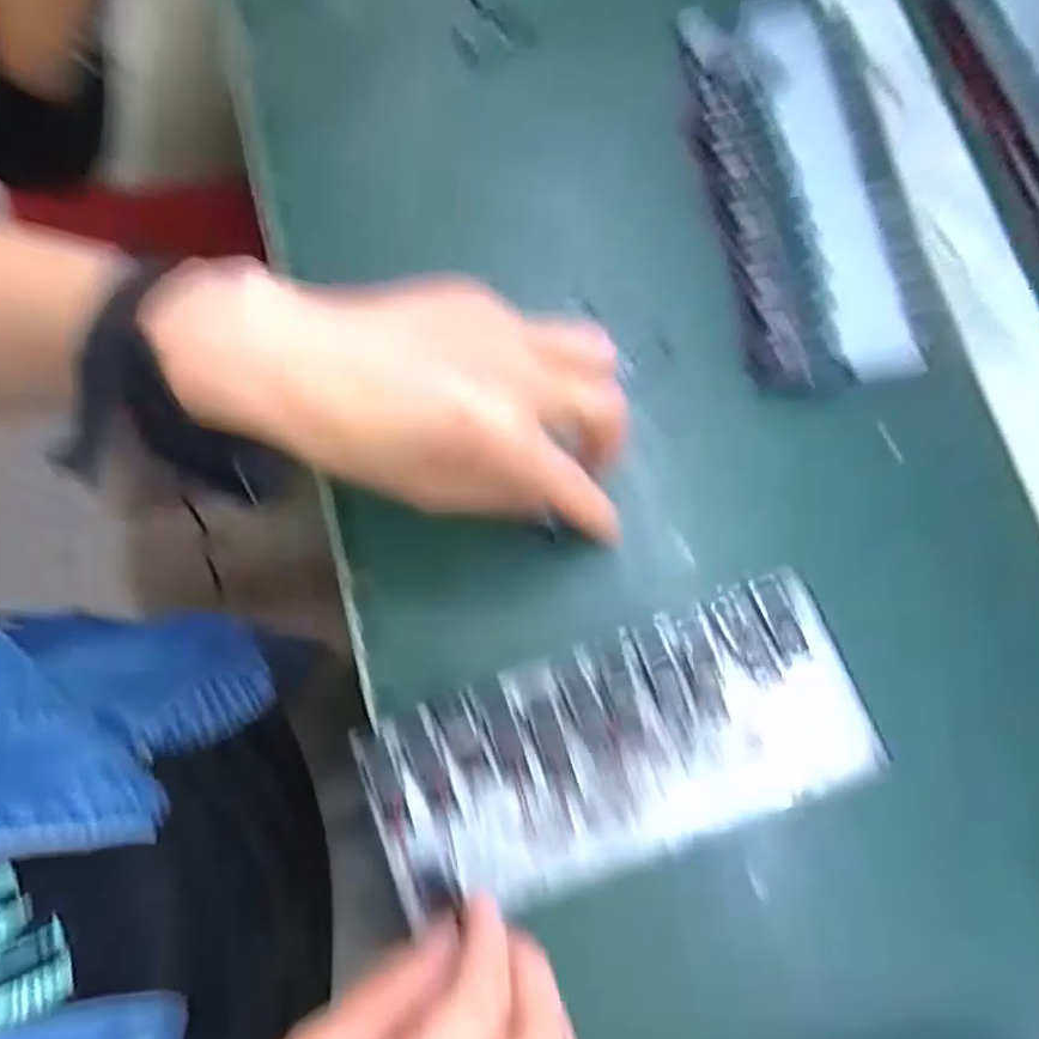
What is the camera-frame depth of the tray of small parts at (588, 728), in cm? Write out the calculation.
Opposite edges: (378, 841), (845, 666)
Real span parallel to the image plane ≈ 20.2 cm
Span in the image = sqrt((845 - 378)^2 + (841 - 666)^2) = 499 px
Focal length ≈ 740 px
Depth = focal length * real span / span in the image = 740 * 20.2 / 499 = 30.0 cm
